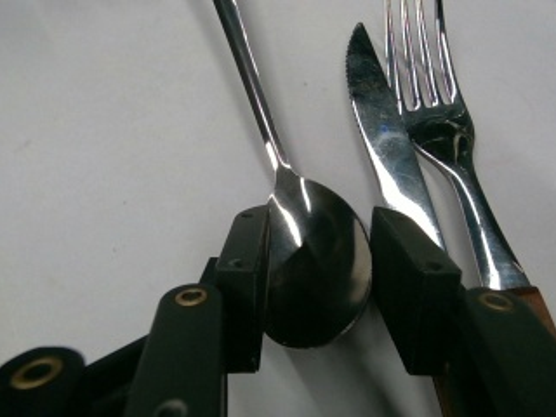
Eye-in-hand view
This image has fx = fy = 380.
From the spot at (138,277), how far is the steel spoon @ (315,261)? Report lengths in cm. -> Roughly 6.0 cm.
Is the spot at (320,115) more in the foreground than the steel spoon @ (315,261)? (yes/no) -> No.
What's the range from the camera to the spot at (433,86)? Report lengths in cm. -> 13.3 cm.
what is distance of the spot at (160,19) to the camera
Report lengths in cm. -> The depth is 16.4 cm.
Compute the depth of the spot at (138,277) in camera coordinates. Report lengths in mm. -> 116 mm from the camera.
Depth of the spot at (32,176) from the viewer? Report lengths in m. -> 0.136 m or so.
